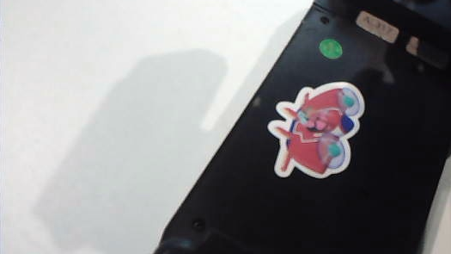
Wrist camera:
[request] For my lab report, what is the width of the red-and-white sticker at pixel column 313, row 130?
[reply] 3.6 cm
